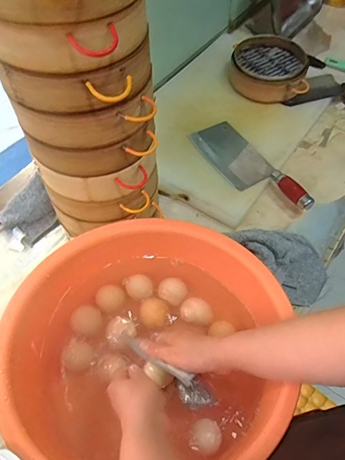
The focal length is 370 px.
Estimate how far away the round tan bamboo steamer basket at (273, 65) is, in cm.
85.9
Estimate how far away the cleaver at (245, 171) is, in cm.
74.6
